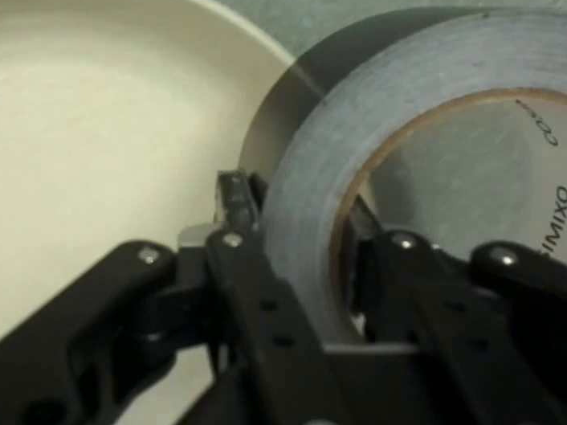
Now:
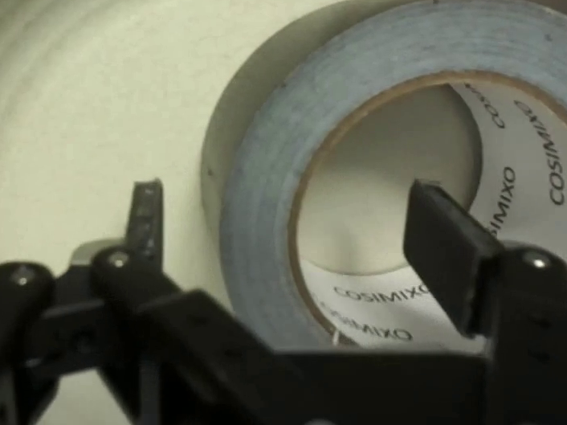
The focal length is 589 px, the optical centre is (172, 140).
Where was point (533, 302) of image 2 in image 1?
on the gripper
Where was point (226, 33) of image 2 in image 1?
[76, 106]
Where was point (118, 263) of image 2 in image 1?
on the gripper
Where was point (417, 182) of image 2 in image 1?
moved
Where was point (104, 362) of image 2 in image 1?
on the gripper
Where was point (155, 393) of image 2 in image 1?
on the gripper
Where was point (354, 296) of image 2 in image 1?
hidden
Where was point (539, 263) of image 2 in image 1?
on the gripper
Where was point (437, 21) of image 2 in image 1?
moved
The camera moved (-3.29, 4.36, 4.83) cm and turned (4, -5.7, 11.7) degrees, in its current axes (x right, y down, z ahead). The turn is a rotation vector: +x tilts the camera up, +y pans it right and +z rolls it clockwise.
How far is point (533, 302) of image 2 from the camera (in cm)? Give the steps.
In image 1: it moves with the camera, so can't triangulate
Estimated depth: about 9.8 cm
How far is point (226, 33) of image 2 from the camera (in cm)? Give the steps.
In image 1: (76, 106)
Lens distortion: small
With the camera's turn undone = (76, 106) rotated by (-4, 5.7, -11.7) degrees = (134, 161)
Disparity in y = 161 - 33 = 128 px
Pixels from centre = 161 - 140 = 21 px
Depth = (focal length * move down - pixels from centre * move ahead) / disparity = (589 * 4.36 - 21 * 4.83) / 128 = (2568.04 - 101.43) / 128 = 2466.61 / 128 = 19.3 cm
